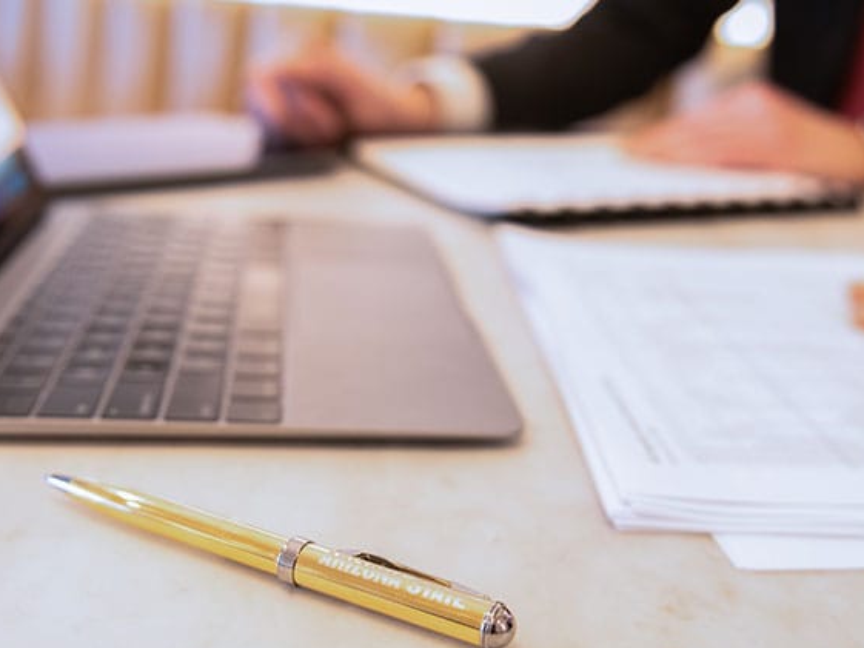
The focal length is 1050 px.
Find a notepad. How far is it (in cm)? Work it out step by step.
Location: (579, 180)
Opposite edges: (353, 153), (857, 199)
Size in the image = sqrt((857 - 353)^2 + (199 - 153)^2) = 506 px
Physical size ≈ 28.5 cm
Distance = focal length * physical size / size in the image = 1050 * 28.5 / 506 = 59.1 cm
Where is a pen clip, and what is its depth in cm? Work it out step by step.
Location: (418, 573)
Opposite edges: (353, 553), (488, 597)
Size in the image = sqrt((488 - 353)^2 + (597 - 553)^2) = 142 px
Physical size ≈ 3.5 cm
Distance = focal length * physical size / size in the image = 1050 * 3.5 / 142 = 25.9 cm
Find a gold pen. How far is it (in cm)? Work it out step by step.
Location: (310, 567)
Opposite edges: (46, 479), (513, 631)
Size in the image = sqrt((513 - 46)^2 + (631 - 479)^2) = 491 px
Physical size ≈ 11.8 cm
Distance = focal length * physical size / size in the image = 1050 * 11.8 / 491 = 25.2 cm
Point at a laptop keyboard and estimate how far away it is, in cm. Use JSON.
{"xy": [144, 328], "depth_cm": 34.4}
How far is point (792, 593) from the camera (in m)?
0.267
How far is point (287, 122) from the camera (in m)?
0.628
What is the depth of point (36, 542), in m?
0.265
